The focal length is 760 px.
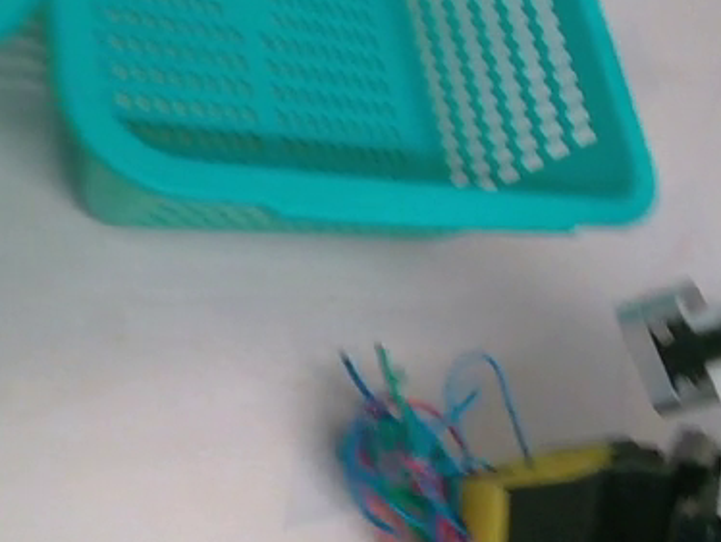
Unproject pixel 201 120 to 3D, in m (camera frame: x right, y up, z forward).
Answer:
(-0.074, 0.070, 0.352)

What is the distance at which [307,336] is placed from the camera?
34.7 cm

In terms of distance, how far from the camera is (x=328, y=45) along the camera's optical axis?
420mm

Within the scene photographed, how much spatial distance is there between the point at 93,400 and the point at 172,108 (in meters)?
0.14

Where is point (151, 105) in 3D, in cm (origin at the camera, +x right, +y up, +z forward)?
(-9.5, 7.5, 33.9)

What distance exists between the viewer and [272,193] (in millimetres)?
232

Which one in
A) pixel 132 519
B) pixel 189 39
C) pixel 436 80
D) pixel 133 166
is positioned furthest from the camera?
pixel 436 80

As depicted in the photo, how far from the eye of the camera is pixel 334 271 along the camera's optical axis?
36.9cm

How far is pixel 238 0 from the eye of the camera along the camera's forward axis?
15.48 inches

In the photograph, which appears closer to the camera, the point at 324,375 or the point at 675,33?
the point at 324,375

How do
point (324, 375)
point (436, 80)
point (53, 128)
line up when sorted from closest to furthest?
point (53, 128) → point (324, 375) → point (436, 80)

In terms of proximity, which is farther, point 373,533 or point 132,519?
point 373,533

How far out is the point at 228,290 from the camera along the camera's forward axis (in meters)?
0.33

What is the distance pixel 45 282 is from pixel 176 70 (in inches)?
4.97

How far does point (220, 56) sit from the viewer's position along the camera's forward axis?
0.37 m

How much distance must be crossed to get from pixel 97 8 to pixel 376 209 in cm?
18.2

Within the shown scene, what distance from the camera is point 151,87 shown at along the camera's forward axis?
343 millimetres

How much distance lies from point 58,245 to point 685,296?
0.23m

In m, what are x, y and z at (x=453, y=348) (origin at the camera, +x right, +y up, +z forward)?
(0.047, -0.040, 0.395)

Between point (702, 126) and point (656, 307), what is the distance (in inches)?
16.26

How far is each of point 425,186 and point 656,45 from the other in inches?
17.56

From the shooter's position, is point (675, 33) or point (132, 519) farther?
point (675, 33)

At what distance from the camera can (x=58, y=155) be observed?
12.11 inches
